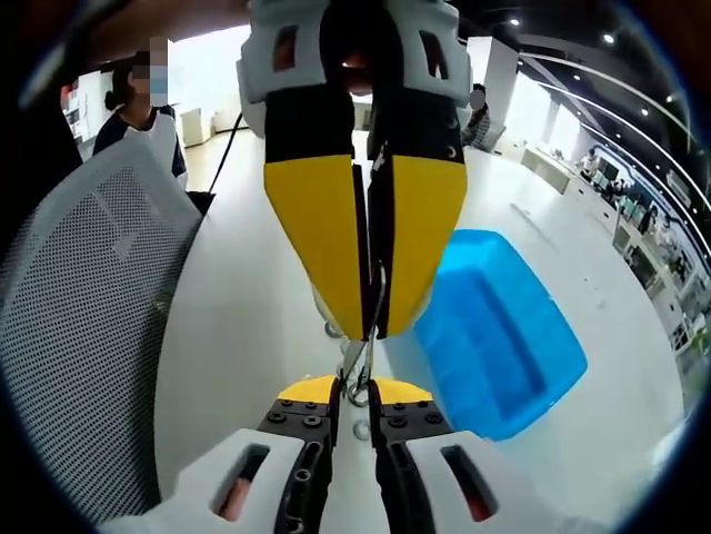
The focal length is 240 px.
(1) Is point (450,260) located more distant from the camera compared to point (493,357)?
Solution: yes
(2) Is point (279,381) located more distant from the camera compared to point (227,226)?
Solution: no
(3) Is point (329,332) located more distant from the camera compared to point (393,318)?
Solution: yes
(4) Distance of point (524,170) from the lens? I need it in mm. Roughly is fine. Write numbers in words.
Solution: seven hundred sixty-eight millimetres
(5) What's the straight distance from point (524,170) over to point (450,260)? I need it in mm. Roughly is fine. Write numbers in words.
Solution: nine hundred fifty-three millimetres
